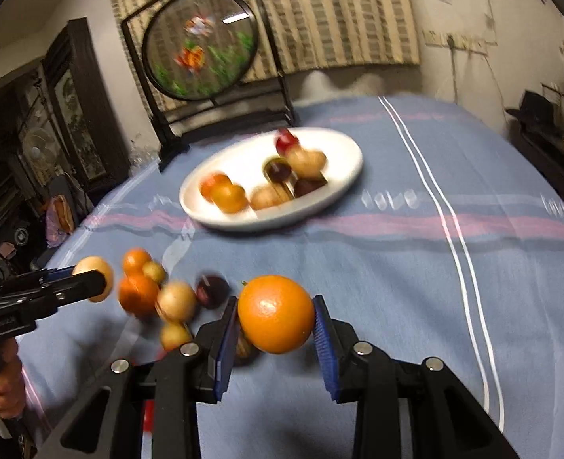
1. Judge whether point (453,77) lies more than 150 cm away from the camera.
No.
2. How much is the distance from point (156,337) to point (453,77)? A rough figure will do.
approx 134 cm
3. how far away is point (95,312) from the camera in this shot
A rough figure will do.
Close to 22 cm.
